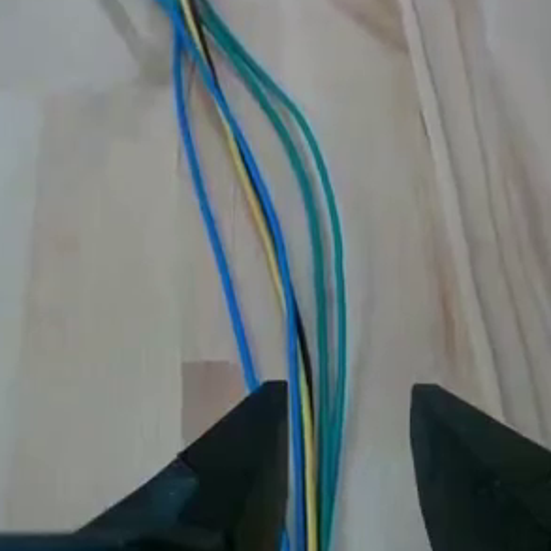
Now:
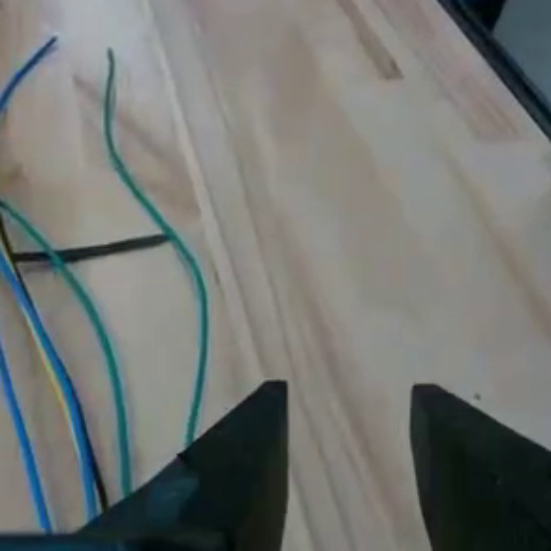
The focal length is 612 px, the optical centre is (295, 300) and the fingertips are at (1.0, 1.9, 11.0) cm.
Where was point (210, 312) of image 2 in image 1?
[414, 164]
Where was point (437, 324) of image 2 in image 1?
out of view
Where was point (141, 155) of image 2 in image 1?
out of view
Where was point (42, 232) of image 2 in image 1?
[243, 49]
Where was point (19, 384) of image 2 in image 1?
[221, 215]
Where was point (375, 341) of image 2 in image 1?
out of view
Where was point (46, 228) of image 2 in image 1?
[247, 42]
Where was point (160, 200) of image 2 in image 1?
[367, 32]
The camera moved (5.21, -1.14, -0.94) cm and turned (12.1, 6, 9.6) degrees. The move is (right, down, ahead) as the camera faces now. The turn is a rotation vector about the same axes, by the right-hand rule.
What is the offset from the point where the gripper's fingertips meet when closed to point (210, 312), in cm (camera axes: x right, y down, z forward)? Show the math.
In image 1: (414, 164)
Lens distortion: small
Without the rotation = (414, 164) rotated by (-12.1, -6, -9.6) degrees = (334, 284)
Disparity in x = 334 − 210 = 124 px
Pixels from centre = 334 − 295 = 39 px
Depth = (focal length × move right − pixels from centre × move ahead) ÷ disparity = (612 × 5.21 − 39 × (-0.94)) ÷ 124 = (3188.52 − (-36.66)) ÷ 124 = 3225.18 ÷ 124 = 26.0 cm
Right of the camera = (x − centre x) × depth ÷ focal length = (210 − 295) × 26.0 ÷ 612 = -3.6 cm
Down from the camera = (y − centre y) × depth ÷ focal length = (312 − 300) × 26.0 ÷ 612 = 0.5 cm
Offset = (right, down, depth) − fingertips = (-3.6, 0.5, 26.0) − (1.0, 1.9, 11.0) = (-4.6, -1.4, 15.0) cm
If I closed now, would that point be between the fingertips? no
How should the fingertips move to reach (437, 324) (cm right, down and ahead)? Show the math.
In image 1: out of view, so can't triangulate
Estimated depth ≈ 26.9 cm
Right of the camera = (x − centre x) × depth ÷ focal length = (437 − 295) × 26.9 ÷ 612 = 6.2 cm
Down from the camera = (y − centre y) × depth ÷ focal length = (324 − 300) × 26.9 ÷ 612 = 1.1 cm
Offset = (right, down, depth) − fingertips = (6.2, 1.1, 26.9) − (1.0, 1.9, 11.0) = (5.2, -0.8, 15.9) cm
If I closed now, would that point be between the fingertips? no
